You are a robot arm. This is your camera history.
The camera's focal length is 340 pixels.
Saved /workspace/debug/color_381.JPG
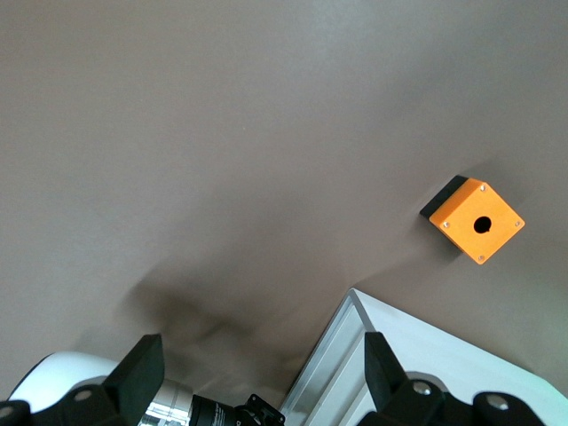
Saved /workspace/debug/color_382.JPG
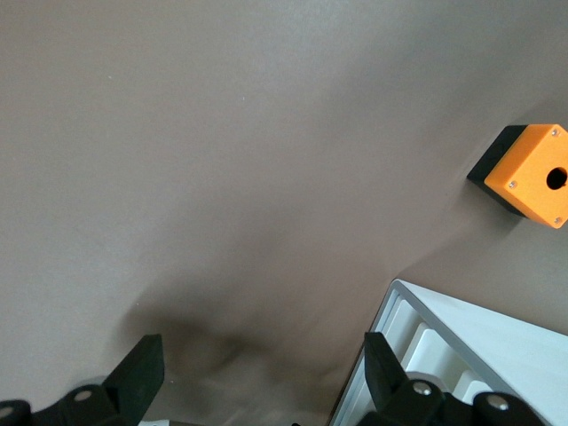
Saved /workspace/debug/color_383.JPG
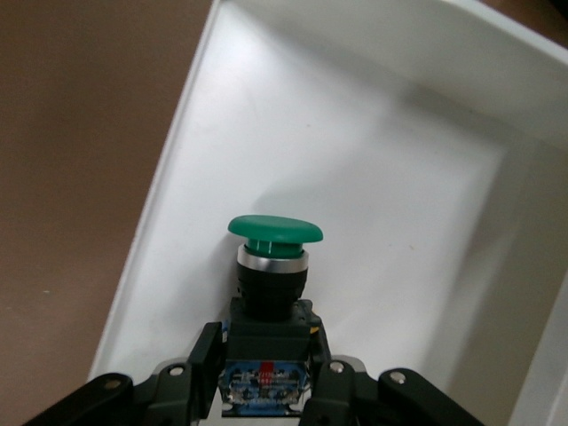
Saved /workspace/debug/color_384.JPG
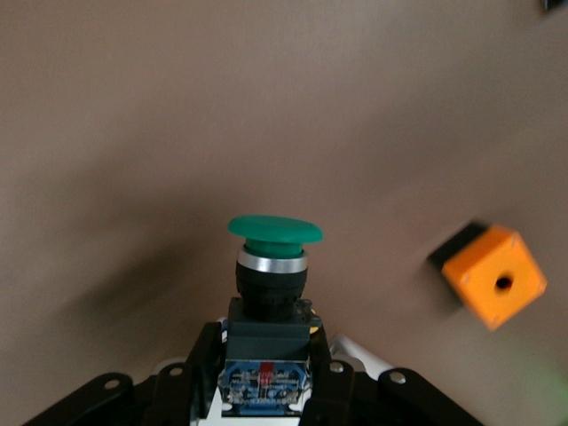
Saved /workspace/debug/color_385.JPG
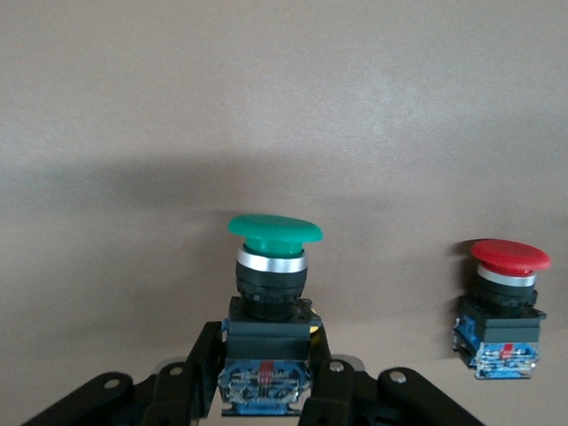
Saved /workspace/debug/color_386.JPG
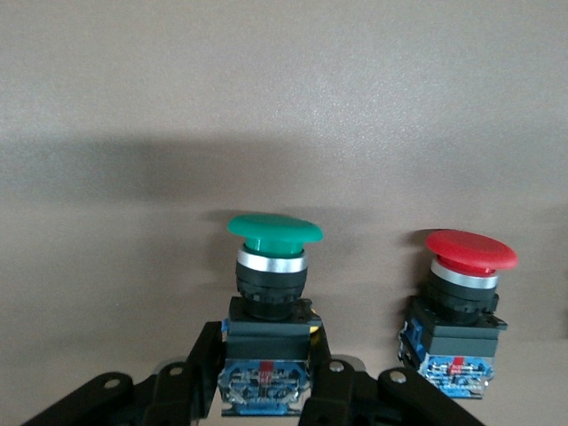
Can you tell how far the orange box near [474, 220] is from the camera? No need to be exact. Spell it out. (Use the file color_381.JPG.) forty centimetres
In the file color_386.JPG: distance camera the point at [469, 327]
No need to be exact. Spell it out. fifteen centimetres
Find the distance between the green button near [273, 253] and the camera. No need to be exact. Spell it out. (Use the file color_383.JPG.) twelve centimetres
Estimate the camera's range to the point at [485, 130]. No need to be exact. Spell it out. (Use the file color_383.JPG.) seventeen centimetres
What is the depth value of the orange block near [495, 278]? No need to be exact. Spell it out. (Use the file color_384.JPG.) thirty-five centimetres
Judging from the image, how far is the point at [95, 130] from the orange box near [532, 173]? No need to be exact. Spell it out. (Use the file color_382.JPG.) forty-two centimetres
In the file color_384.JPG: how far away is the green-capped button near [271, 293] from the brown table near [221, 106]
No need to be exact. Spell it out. twenty-five centimetres
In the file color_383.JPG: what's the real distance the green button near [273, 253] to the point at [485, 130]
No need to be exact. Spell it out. thirteen centimetres
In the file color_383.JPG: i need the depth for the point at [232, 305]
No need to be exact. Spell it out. fourteen centimetres
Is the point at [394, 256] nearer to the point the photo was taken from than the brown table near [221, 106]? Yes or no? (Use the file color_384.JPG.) no
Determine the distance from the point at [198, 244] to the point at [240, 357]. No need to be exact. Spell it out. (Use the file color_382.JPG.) fifteen centimetres
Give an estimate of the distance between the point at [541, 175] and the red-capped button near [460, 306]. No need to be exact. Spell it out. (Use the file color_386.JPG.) eight centimetres
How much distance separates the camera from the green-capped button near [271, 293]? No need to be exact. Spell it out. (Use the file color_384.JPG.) thirteen centimetres
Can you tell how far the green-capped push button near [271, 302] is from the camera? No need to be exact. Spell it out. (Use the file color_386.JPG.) thirteen centimetres
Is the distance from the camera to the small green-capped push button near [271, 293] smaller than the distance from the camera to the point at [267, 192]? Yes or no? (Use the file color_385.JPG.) yes
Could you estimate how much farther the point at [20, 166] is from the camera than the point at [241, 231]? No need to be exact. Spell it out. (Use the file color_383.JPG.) nine centimetres
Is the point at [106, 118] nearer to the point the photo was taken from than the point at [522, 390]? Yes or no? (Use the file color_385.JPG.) yes
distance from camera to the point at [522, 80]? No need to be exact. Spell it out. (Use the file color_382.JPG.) thirty-six centimetres
